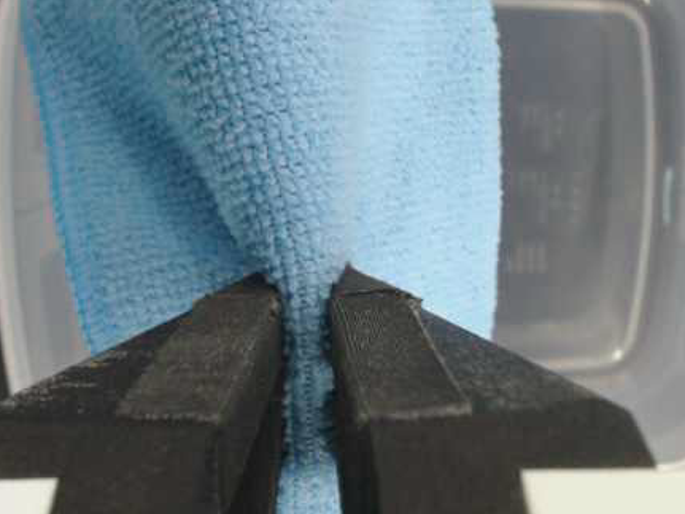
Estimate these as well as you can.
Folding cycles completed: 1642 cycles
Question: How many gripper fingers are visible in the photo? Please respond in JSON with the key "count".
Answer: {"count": 2}

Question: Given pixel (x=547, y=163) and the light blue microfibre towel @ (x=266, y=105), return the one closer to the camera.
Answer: the light blue microfibre towel @ (x=266, y=105)

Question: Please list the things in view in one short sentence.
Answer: The view contains a blue cloth, a clear plastic container and a black gripper.

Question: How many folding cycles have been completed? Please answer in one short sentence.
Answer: A total of 1642 folding cycles have been completed.

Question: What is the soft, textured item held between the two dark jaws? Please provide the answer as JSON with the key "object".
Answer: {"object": "cloth"}

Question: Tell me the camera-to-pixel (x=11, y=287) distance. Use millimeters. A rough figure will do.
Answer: 326 mm

